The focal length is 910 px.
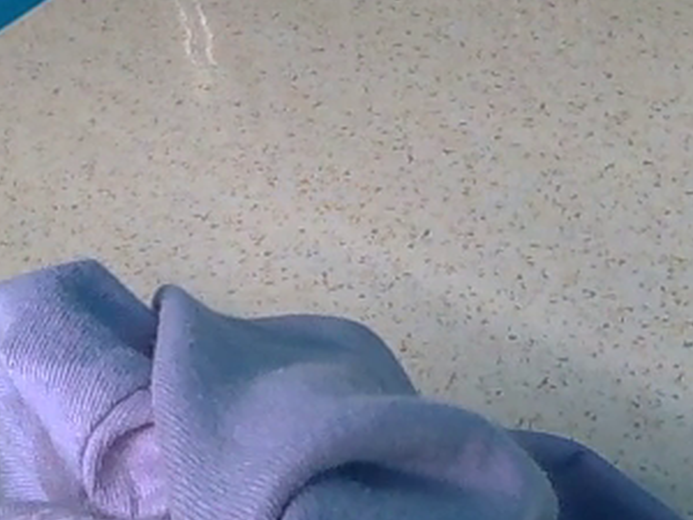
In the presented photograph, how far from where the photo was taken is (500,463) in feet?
0.322

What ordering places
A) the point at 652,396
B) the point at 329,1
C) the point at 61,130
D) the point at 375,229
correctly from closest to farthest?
the point at 652,396 → the point at 375,229 → the point at 61,130 → the point at 329,1

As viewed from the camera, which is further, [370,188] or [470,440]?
[370,188]

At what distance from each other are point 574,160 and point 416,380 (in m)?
0.164

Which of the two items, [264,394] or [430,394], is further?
[430,394]

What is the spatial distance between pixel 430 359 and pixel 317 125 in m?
0.192

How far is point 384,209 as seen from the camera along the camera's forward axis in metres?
0.493

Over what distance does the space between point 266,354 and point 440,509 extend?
0.087 ft

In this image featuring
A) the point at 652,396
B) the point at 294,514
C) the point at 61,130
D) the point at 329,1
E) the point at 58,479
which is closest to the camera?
the point at 294,514

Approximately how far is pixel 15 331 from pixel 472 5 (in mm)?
562

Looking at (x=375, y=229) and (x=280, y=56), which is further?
(x=280, y=56)

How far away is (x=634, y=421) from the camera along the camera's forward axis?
38.5 centimetres

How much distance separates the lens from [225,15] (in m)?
0.665

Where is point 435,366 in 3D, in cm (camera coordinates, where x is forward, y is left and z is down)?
(41.7, -3.9, 4.8)

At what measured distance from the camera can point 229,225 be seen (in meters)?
0.500

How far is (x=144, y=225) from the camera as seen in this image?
0.508m

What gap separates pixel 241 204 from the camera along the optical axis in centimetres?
51.1

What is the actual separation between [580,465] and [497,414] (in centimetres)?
9.3

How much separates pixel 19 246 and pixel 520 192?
0.925ft

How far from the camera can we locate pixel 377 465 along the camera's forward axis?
8.9 centimetres

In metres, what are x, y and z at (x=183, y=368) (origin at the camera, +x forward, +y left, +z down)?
(0.094, 0.017, 0.011)

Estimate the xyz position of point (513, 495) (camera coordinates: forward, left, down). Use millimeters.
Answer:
(98, -17, 25)

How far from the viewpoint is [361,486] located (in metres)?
0.086
